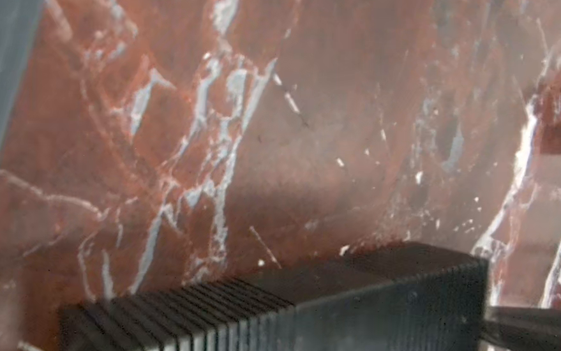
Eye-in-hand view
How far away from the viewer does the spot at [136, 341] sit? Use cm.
7.9 cm
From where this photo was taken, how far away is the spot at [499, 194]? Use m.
0.239 m
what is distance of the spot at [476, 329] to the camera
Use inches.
6.6 in
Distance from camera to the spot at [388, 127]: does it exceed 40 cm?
no
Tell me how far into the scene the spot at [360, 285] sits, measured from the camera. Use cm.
12.6 cm
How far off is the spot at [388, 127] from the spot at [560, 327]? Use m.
0.084 m
